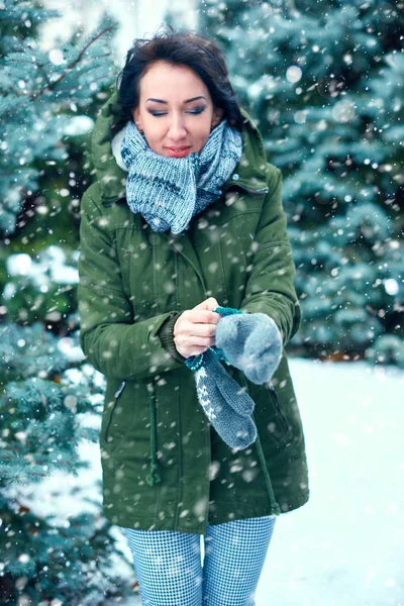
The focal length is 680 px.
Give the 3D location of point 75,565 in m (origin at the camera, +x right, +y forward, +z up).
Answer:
(-0.56, 3.01, -1.16)

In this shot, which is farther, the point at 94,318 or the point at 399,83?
the point at 399,83

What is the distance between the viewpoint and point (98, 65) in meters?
2.78

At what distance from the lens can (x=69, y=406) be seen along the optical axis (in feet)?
9.28

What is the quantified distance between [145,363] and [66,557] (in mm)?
1694

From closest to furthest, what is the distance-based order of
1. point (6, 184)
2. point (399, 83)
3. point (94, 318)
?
point (94, 318), point (6, 184), point (399, 83)

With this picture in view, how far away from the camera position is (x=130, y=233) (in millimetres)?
1898

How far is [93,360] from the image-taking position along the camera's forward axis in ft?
6.01

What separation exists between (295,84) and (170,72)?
4.24m

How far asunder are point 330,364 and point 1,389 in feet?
14.0

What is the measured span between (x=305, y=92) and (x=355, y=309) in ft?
6.27

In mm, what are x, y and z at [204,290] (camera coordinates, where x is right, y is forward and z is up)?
(7, 1881, 35)

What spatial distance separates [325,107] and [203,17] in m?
1.44

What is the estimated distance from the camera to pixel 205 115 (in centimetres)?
191

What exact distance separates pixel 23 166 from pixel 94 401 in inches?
43.1

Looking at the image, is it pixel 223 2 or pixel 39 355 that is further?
pixel 223 2

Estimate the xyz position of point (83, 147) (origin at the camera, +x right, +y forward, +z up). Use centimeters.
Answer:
(-51, 292, 67)

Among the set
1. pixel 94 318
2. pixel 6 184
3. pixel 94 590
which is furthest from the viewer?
pixel 94 590

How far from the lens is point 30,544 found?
285 centimetres

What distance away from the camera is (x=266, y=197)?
6.49 feet

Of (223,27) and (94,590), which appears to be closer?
(94,590)

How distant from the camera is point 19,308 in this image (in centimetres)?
282

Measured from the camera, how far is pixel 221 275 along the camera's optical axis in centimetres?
190
